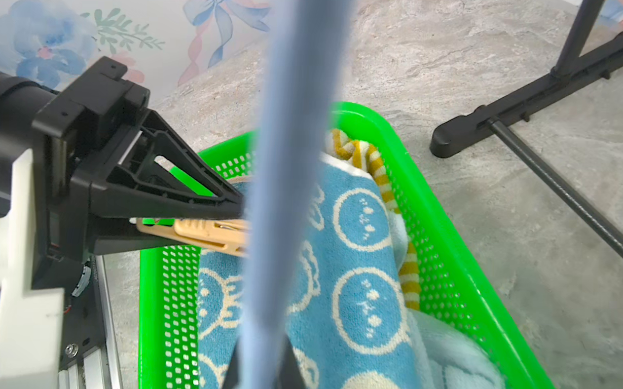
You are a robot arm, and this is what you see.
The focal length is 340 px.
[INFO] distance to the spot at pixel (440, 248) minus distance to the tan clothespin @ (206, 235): 76 millimetres
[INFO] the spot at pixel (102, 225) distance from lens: 173 millimetres
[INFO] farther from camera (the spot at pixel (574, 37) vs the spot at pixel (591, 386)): the spot at pixel (574, 37)
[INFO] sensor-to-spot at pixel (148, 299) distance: 293 millimetres
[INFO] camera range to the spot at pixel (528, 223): 368 millimetres
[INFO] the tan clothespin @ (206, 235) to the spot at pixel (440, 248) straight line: 178 millimetres
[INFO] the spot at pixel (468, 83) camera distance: 464 millimetres
